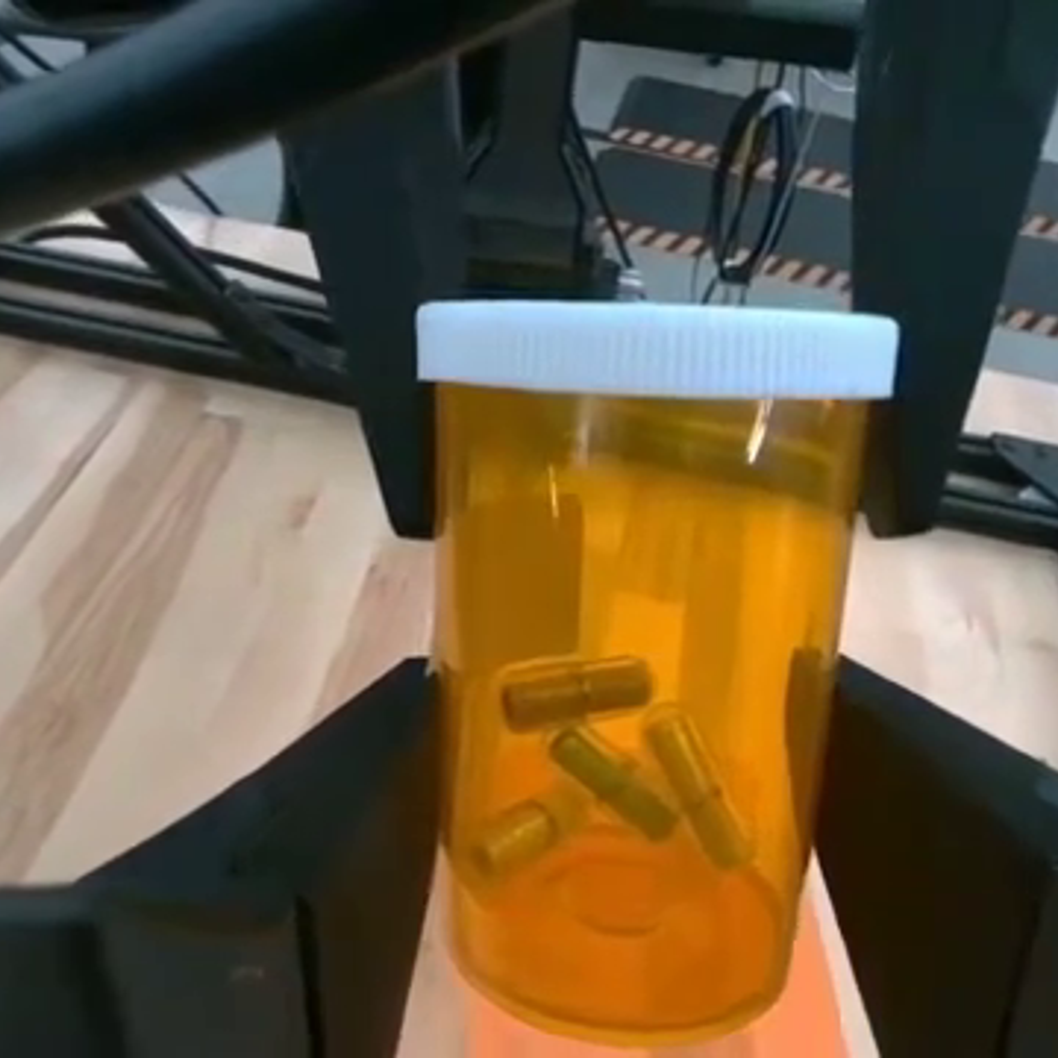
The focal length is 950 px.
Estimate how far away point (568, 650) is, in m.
0.089
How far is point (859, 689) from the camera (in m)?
0.091
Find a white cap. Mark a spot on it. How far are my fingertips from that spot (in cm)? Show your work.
Where the fingertips would meet: pixel (611, 697), depth ≈ 10.9 cm
White cap: pixel (548, 348), depth ≈ 8.2 cm
Forward = object depth − fingertip depth = 8.2 − 10.9 = -2.7 cm
Right of the fingertips ≈ -0.8 cm
Down from the fingertips ≈ -3.5 cm
Straight-line distance = √(forward² + right² + down²) = √((-2.7)² + (-0.8)² + (-3.5)²) = 4.5 cm
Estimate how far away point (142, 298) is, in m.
0.648
